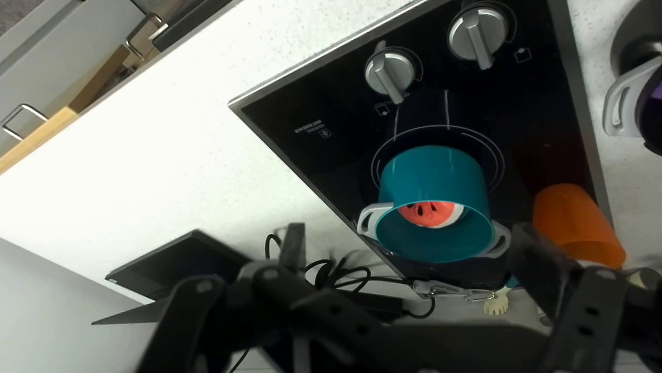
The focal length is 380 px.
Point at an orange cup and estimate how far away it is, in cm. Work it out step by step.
Pixel: (571, 221)
Edges: (538, 192), (624, 260)
Apparent span = sqrt((624 - 538)**2 + (260 - 192)**2) = 110 px
True span ~ 10.3 cm
Distance = focal length * true span / apparent span = 380 * 10.3 / 110 = 35.6 cm
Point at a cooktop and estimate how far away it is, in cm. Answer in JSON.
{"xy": [488, 51], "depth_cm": 29.7}
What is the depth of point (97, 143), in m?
0.480
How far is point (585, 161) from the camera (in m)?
0.389
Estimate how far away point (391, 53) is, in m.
0.317
